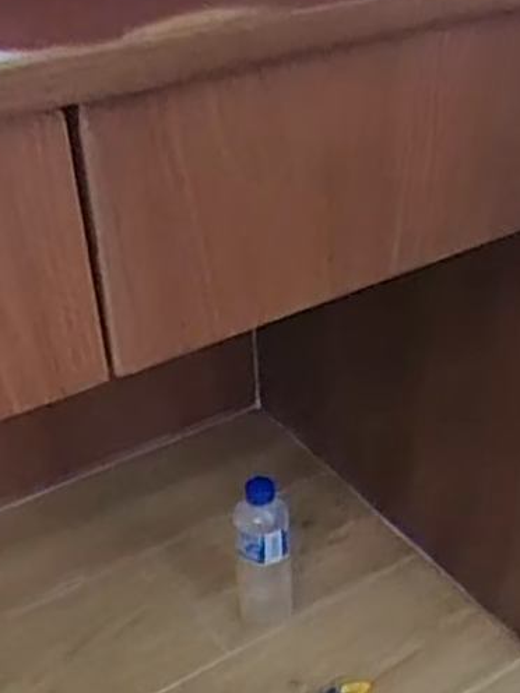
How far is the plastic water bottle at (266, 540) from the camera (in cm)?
106.8
